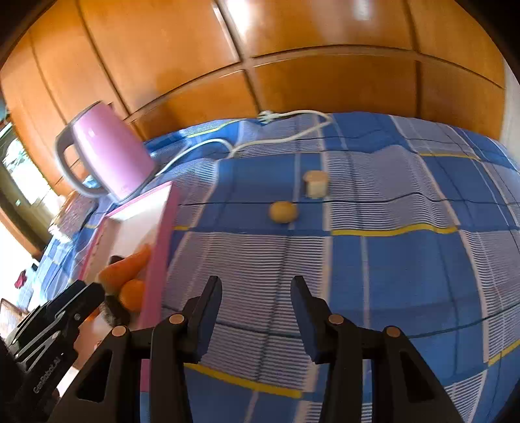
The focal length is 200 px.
Q1. In this image, is the small yellow round fruit narrower than 2 cm? Reply YES or NO.
A1. NO

Q2. How far is the blue plaid cloth seen at (406, 267) from the small yellow round fruit seen at (283, 211)? Tell me briefly.
A2. About 14.2 cm, straight-line.

